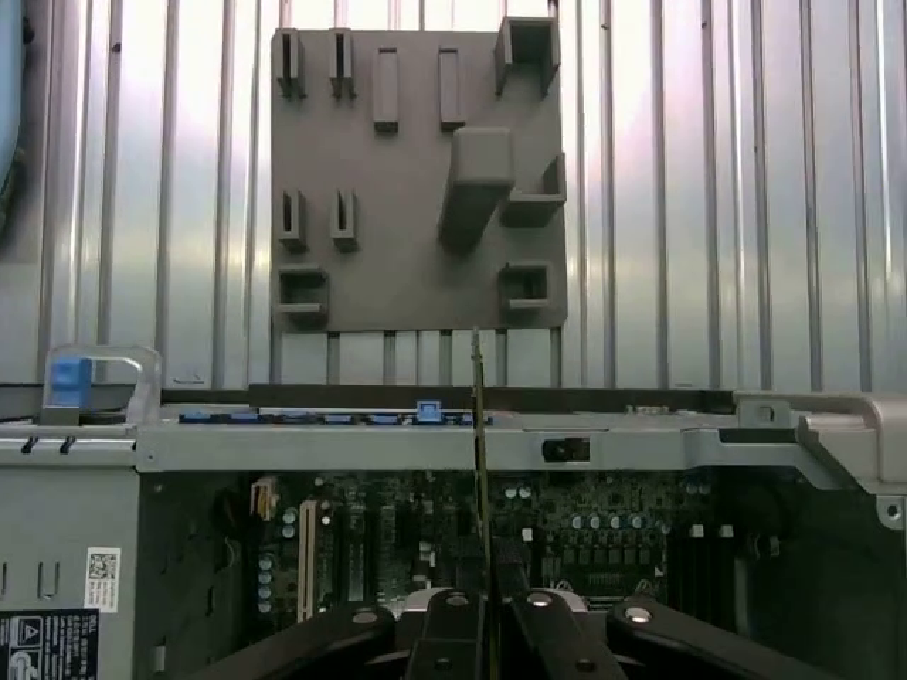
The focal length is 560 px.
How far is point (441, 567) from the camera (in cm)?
36.5
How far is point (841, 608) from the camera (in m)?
0.284
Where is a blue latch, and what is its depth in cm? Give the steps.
Location: (71, 374)
Edges: (69, 407), (72, 357)
Span in pixels = sqrt((72 - 69)^2 + (407 - 357)^2) = 50 px
True span ≈ 2.0 cm
Depth = focal length * true span / span in pixels = 560 * 2.0 / 50 = 22.4 cm
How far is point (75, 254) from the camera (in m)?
0.389
